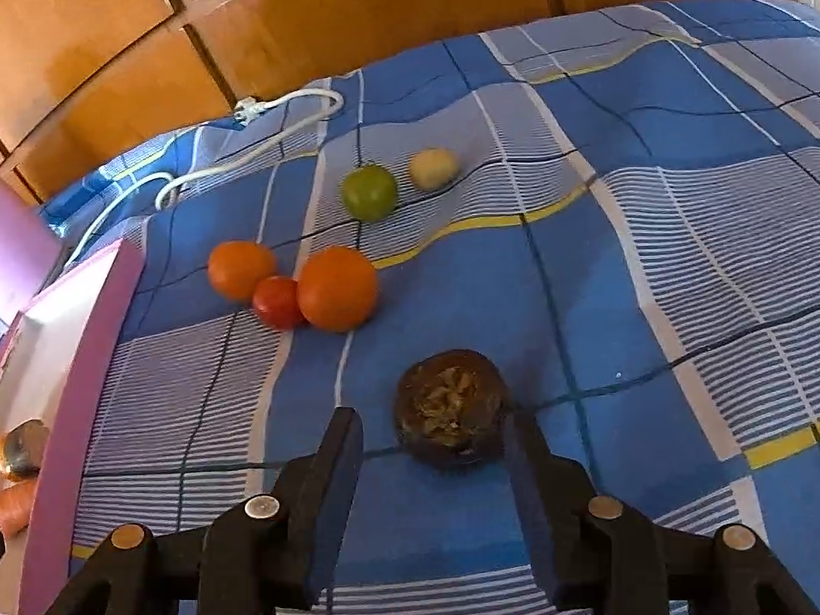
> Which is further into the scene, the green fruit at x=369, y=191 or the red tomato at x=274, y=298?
That would be the green fruit.
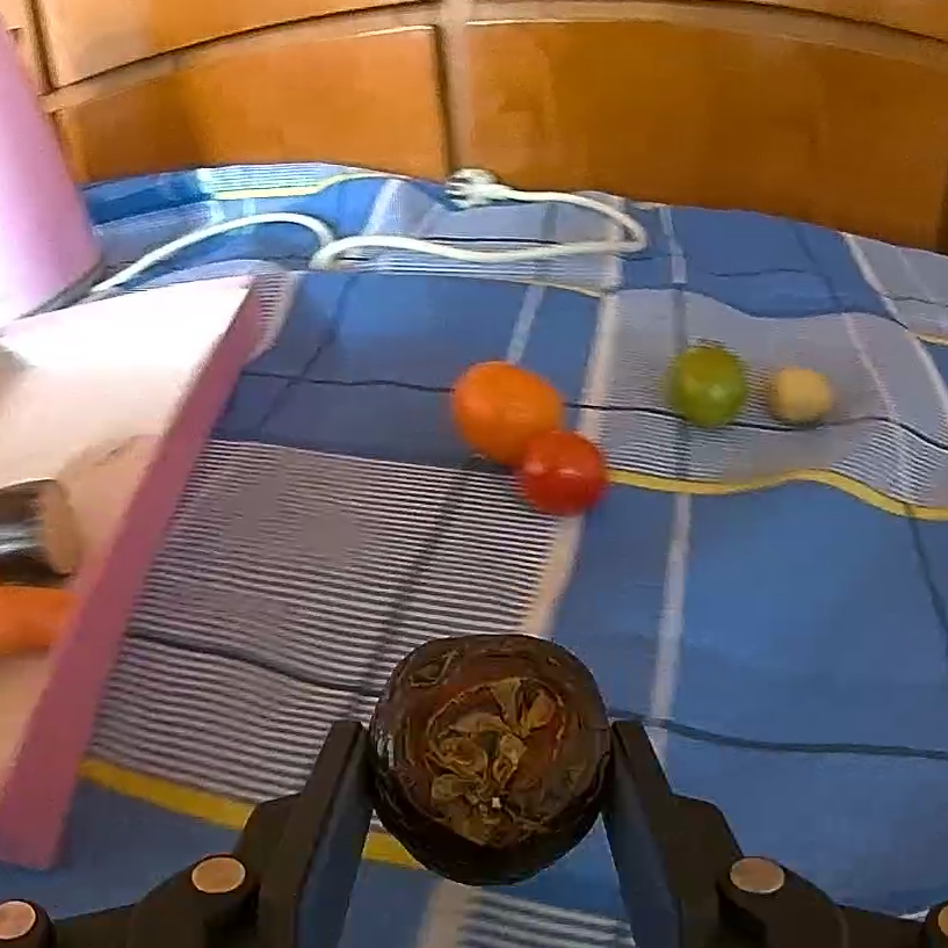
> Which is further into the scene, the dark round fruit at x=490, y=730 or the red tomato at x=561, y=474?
That would be the red tomato.
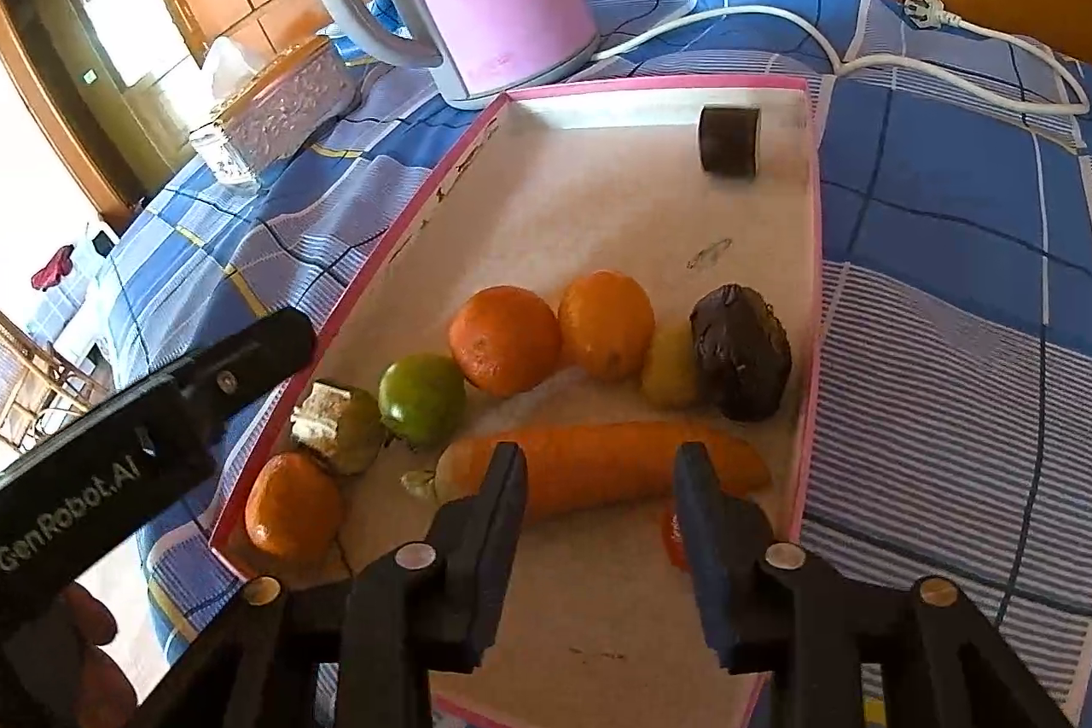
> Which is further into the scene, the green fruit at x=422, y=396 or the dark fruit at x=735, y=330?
That would be the green fruit.
